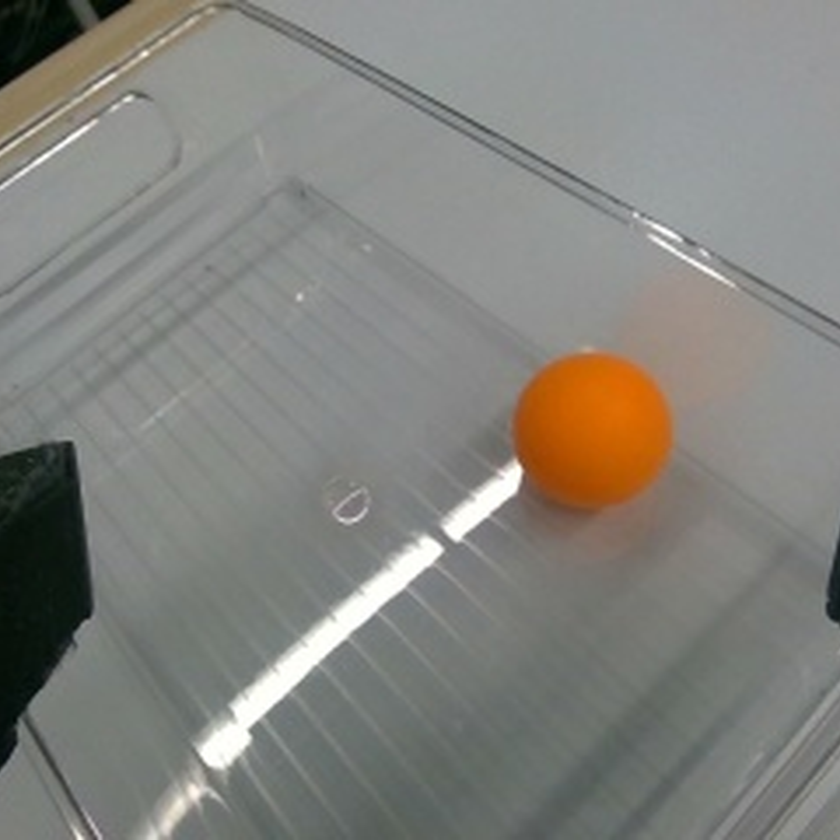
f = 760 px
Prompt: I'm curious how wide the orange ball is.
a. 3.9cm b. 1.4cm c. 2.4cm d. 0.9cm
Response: a

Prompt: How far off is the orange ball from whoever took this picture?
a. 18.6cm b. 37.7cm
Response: a

